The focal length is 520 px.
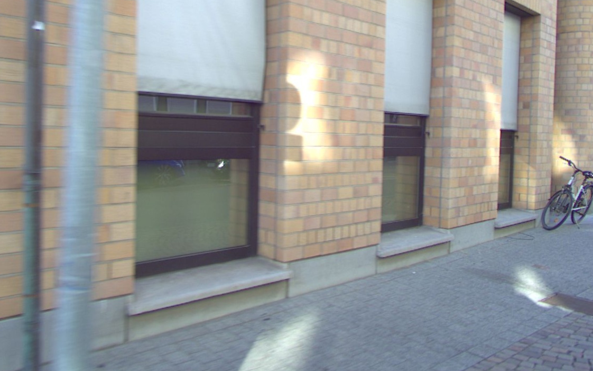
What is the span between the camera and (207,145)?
4505 millimetres

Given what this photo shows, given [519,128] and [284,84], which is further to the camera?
[519,128]

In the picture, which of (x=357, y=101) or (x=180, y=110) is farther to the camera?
(x=357, y=101)

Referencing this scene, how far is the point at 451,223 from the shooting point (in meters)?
6.96

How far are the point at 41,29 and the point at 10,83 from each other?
0.37 metres

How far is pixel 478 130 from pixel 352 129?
2.77 meters

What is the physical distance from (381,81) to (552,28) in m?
5.14

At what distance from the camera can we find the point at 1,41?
2901 mm

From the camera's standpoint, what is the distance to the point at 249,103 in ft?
15.8

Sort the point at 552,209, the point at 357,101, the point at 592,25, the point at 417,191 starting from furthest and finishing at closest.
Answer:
the point at 592,25 > the point at 552,209 > the point at 417,191 > the point at 357,101

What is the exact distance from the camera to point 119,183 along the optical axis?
3.55m

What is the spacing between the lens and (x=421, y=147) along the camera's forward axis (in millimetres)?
7080

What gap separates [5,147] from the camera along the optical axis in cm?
300

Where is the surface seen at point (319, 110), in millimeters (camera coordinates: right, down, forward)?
(213, -680, 4978)

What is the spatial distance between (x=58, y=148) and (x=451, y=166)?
16.7 feet

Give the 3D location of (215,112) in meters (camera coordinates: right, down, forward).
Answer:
(-0.71, -0.61, 4.52)

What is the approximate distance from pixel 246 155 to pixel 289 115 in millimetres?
544

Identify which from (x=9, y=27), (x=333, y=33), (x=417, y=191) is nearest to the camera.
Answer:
(x=9, y=27)

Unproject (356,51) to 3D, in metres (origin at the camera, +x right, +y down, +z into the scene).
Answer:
(0.60, -1.30, 5.28)

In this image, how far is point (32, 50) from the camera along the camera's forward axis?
9.45ft

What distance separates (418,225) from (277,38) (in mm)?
3373

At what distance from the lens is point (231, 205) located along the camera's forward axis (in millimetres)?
4972

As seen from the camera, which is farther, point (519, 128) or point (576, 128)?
point (576, 128)
